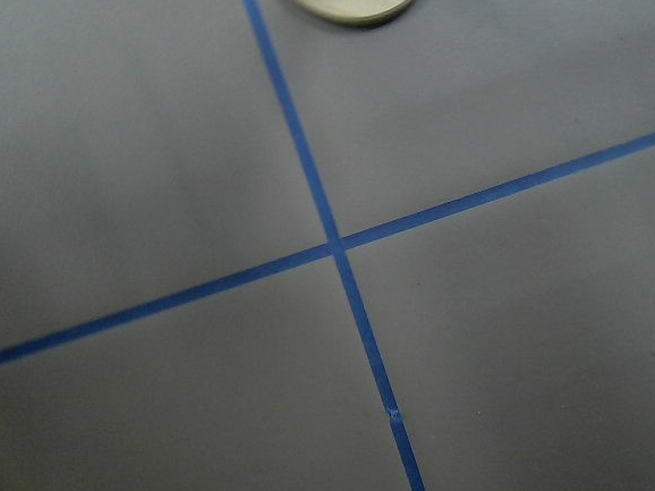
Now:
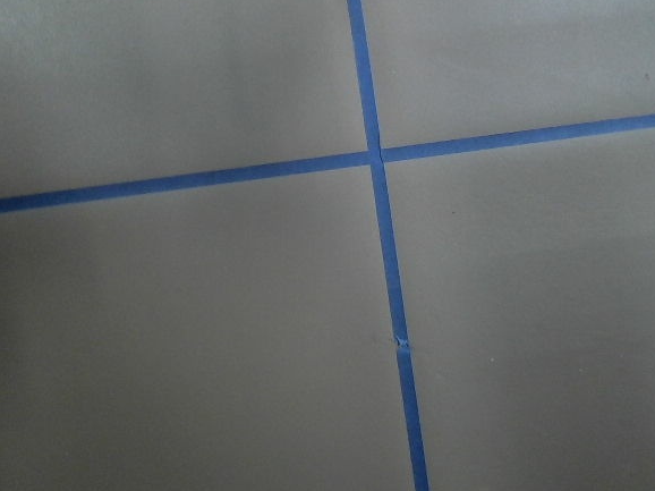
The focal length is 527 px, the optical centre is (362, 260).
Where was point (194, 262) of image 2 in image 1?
[187, 377]
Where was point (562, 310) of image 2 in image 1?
[535, 354]
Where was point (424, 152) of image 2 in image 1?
[380, 233]
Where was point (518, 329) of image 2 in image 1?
[497, 379]
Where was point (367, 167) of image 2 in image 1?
[330, 257]
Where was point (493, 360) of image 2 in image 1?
[479, 412]
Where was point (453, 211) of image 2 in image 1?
[418, 282]
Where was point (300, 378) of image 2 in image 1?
[305, 463]
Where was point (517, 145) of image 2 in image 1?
[466, 210]
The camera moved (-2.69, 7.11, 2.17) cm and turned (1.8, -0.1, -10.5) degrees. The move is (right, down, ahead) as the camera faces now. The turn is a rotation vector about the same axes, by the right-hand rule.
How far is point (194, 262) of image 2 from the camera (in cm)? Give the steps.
In image 1: (187, 377)
Lens distortion: small
With the camera's turn undone = (187, 377) rotated by (-1.8, 0.1, 10.5) degrees = (167, 360)
Parallax in y = 360 - 262 = 98 px
Pixels from centre = 360 - 260 = 100 px
Depth = (focal length * move down - pixels from centre * move ahead) / parallax = (527 * 7.11 - 100 * 2.17) / 98 = (3746.97 - 217) / 98 = 3529.97 / 98 = 36.0 cm
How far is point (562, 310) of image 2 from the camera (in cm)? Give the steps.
In image 1: (535, 354)
Lens distortion: small
With the camera's turn undone = (535, 354) rotated by (-1.8, 0.1, 10.5) degrees = (516, 402)
Parallax in y = 402 - 310 = 92 px
Pixels from centre = 402 - 260 = 142 px
Depth = (focal length * move down - pixels from centre * move ahead) / parallax = (527 * 7.11 - 142 * 2.17) / 92 = (3746.97 - 308.14) / 92 = 3438.83 / 92 = 37.4 cm
